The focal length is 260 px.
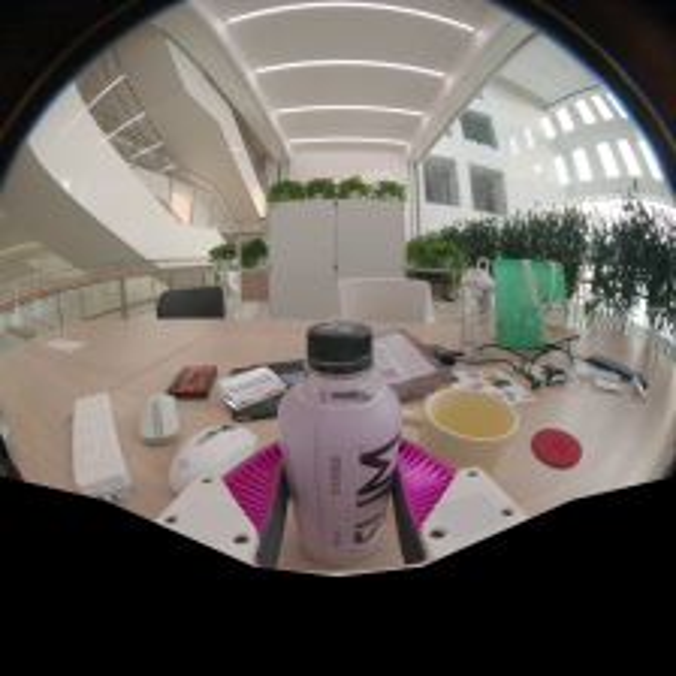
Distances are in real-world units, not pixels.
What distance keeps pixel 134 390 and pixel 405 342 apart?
570 millimetres

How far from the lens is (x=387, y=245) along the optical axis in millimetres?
2916

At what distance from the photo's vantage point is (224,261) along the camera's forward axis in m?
3.019

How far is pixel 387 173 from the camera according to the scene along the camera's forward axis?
603.8 centimetres

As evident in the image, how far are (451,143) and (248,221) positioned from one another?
5871mm

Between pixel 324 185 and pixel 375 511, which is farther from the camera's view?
pixel 324 185

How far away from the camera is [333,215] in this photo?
284.8cm

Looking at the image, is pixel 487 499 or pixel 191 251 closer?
pixel 487 499

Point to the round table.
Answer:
(92,363)

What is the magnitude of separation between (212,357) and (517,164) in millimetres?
7014

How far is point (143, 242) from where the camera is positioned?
108.65 inches

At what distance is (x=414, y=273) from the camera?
3123 mm

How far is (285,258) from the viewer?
2.974m

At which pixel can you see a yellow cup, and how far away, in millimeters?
(469,417), 246 millimeters

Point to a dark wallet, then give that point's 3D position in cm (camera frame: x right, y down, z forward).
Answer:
[197,381], at (-25.5, 8.1, 42.0)

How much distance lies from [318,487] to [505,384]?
1.545 ft

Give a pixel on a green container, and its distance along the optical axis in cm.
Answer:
(532,300), 60.0 cm

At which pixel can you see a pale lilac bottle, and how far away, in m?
[339,460], 0.096 m

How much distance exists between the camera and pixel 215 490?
3.19 inches

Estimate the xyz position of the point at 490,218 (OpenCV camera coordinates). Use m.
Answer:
(2.487, -1.943, 3.504)

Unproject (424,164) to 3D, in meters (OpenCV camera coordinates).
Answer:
(2.134, -4.354, 5.370)

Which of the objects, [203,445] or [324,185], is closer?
[203,445]

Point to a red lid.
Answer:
(556, 448)
